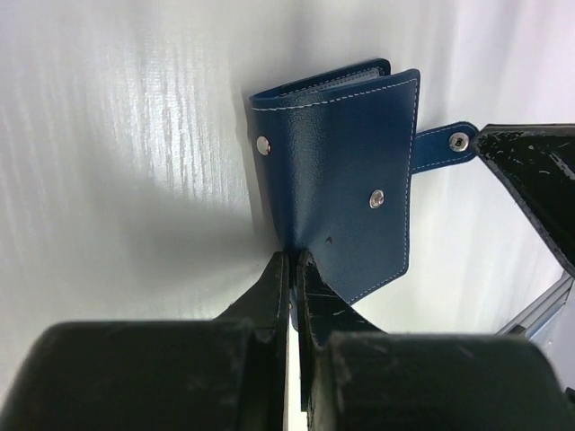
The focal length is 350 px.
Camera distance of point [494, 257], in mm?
I'd estimate 323 millimeters.

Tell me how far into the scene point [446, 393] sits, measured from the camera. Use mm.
Its depth is about 29 millimeters.

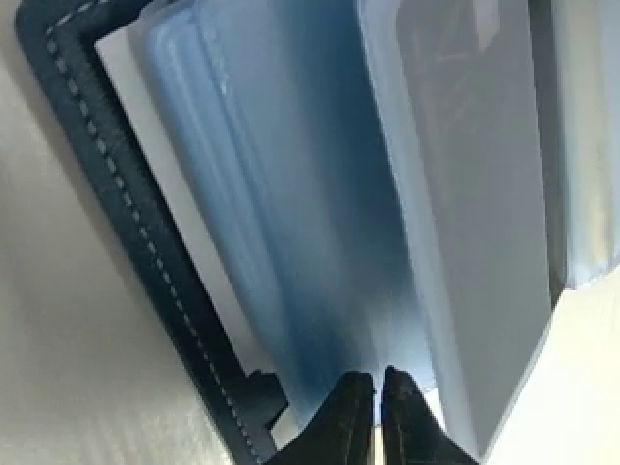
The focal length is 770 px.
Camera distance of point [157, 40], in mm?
I'd estimate 101 millimeters.

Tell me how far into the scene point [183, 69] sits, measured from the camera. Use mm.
Its depth is about 104 millimeters.

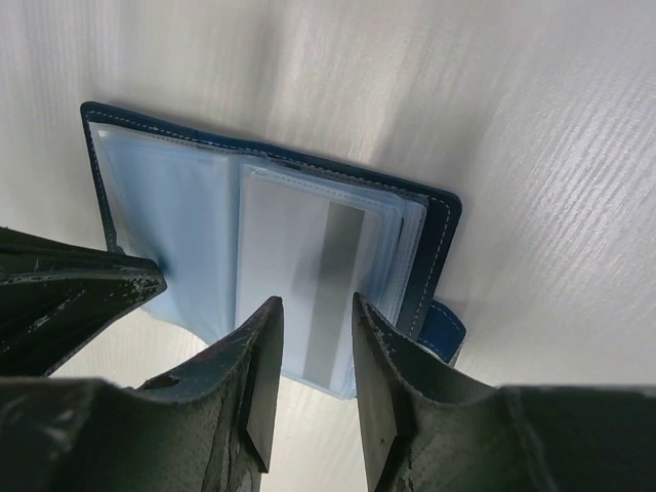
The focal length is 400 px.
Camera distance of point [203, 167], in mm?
I'd estimate 158 millimeters.

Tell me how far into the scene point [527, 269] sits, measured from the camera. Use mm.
Its depth is about 136 millimeters.

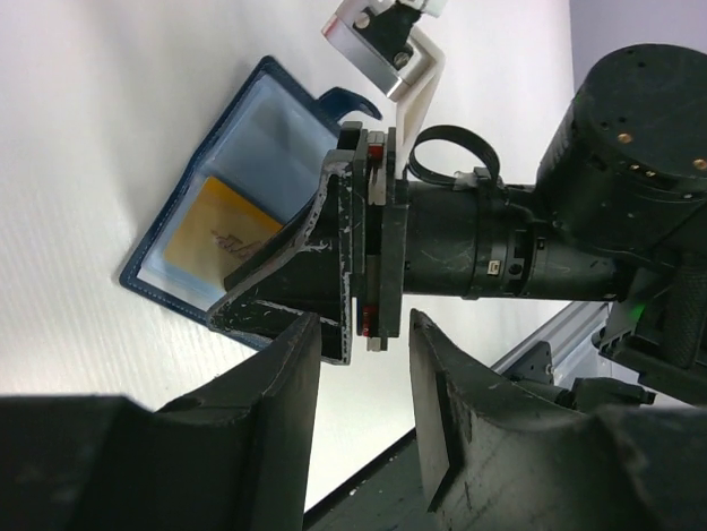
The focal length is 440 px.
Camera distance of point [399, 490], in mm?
I'd estimate 391 millimeters.

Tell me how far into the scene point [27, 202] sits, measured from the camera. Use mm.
Its depth is about 207 millimeters.

